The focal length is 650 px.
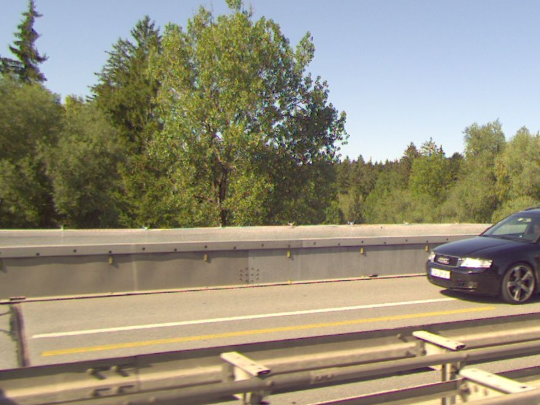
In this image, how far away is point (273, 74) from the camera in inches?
1828

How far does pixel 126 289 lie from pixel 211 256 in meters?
1.44

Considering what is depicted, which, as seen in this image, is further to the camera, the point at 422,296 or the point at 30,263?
the point at 30,263

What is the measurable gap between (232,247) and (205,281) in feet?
2.37

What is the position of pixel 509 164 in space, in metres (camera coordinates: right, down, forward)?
(28.01, -4.28, 72.44)

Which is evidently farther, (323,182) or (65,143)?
(323,182)

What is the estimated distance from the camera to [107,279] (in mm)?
10626

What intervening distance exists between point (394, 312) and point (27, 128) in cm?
2763

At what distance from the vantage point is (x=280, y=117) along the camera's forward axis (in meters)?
47.7

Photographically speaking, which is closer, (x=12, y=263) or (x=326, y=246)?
(x=12, y=263)

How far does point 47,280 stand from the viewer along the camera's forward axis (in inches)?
406

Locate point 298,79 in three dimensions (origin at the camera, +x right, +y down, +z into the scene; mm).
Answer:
(2111, -8615, 47378)

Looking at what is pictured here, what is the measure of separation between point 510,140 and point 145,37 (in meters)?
43.2

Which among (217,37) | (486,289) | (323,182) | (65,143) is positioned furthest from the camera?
(323,182)

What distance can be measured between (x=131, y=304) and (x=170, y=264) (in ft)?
6.06

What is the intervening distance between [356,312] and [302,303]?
100 cm

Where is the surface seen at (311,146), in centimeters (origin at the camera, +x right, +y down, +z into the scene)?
(309, -393, 4664)

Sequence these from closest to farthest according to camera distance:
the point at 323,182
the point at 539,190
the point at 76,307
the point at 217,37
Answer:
the point at 76,307 → the point at 217,37 → the point at 323,182 → the point at 539,190

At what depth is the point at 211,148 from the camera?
156ft

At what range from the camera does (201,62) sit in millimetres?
42188

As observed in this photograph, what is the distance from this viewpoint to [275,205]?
44.0 meters

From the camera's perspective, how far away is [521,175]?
7161cm

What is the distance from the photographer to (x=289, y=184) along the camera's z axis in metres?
45.2
